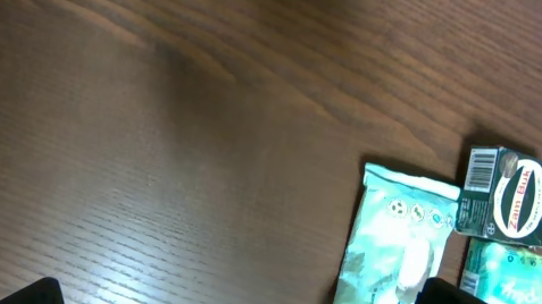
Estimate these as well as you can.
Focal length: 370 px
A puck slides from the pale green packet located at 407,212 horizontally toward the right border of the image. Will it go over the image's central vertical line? no
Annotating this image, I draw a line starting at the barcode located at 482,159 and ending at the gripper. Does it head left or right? left
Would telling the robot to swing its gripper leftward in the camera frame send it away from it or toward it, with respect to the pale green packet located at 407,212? away from it
